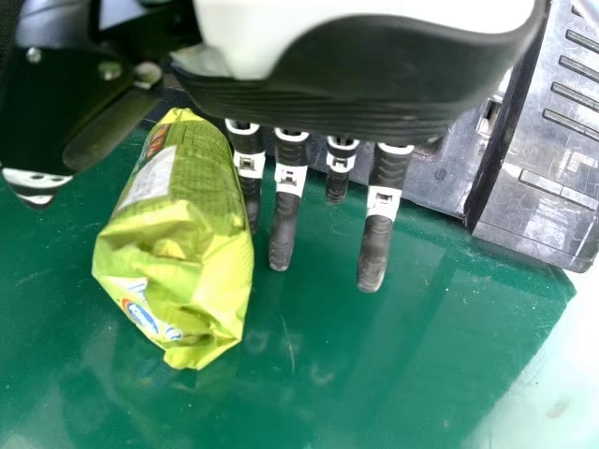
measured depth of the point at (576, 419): 10cm.
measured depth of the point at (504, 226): 20cm.
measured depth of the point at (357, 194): 25cm.
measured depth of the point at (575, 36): 15cm.
